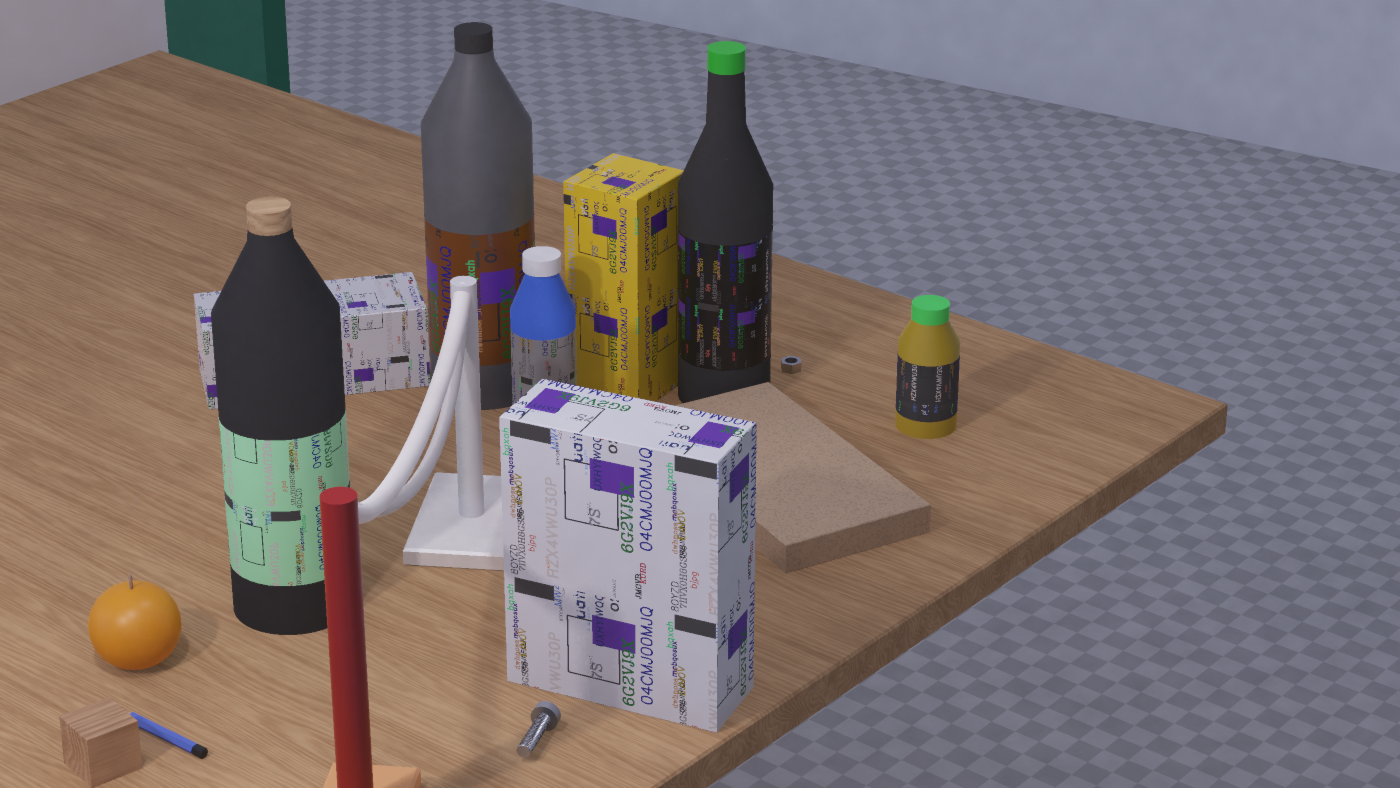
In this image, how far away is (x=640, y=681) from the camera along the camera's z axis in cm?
201.8

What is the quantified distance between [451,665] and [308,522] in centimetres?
14.1

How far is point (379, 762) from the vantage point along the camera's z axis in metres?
1.98

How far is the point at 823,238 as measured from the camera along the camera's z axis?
473.9 centimetres

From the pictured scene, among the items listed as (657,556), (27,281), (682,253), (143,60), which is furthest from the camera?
(143,60)

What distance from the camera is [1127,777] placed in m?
3.38

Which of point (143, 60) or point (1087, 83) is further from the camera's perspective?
point (1087, 83)

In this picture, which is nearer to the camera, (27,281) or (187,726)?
(187,726)

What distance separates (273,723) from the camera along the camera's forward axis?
201.9cm

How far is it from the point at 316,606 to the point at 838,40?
11.362 feet

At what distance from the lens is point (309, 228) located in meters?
2.77

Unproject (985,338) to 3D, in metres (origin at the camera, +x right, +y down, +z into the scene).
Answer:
(0.244, -0.047, 2.561)

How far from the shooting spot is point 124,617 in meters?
2.05

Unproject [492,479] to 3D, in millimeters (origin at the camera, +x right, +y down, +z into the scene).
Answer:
(-159, 66, 2299)

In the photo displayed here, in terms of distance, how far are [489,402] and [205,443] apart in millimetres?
230

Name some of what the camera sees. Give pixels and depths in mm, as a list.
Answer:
- box (629, 552): 1977 mm
- bottle (724, 244): 2362 mm

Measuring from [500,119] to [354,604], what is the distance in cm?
62.6

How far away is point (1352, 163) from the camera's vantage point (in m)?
5.03
